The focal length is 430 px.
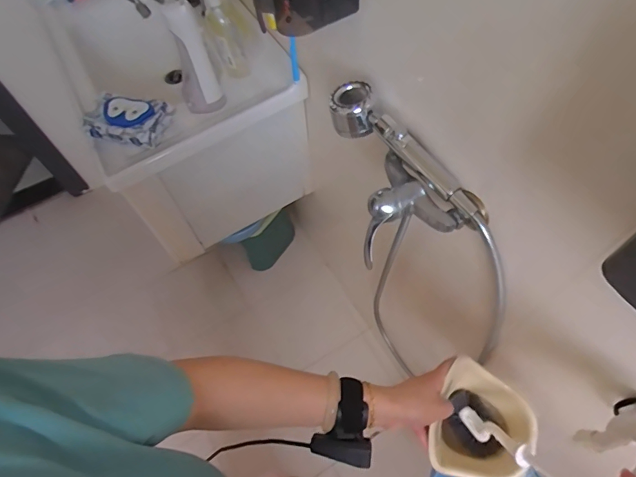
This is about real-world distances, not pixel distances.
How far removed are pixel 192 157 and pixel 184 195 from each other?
0.131m

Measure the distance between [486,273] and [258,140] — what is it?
1.818 feet

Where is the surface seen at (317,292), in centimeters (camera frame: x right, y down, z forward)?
(-0.3, 18.7, 146.6)

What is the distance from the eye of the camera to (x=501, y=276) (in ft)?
2.014

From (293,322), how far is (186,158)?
2.475 ft

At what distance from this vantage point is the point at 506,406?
64.6 centimetres

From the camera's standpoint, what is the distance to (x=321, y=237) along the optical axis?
146.2 cm

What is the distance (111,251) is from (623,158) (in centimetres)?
158.4

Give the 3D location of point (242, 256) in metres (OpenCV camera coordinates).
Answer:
(-0.256, 0.062, 1.440)

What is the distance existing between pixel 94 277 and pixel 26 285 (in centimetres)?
22.8

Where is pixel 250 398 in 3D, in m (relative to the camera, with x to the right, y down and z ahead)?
(-0.069, 0.164, 0.436)

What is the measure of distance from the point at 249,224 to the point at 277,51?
47.2cm

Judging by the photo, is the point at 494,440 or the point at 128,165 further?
the point at 128,165

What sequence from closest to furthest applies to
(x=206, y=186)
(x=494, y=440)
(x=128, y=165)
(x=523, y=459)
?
(x=523, y=459) → (x=494, y=440) → (x=128, y=165) → (x=206, y=186)

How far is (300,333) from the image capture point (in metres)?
1.439

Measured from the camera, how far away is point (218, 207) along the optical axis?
1081 millimetres

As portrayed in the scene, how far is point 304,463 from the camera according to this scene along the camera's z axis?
1.260m

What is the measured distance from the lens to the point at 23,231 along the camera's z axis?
1.488 meters

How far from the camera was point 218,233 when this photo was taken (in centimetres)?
115.9

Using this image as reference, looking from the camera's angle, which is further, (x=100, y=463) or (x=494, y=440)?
(x=494, y=440)

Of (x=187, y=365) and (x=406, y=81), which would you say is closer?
(x=187, y=365)

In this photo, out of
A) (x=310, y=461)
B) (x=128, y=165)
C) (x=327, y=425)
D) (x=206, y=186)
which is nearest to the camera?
(x=327, y=425)

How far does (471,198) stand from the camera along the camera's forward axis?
1.905 feet
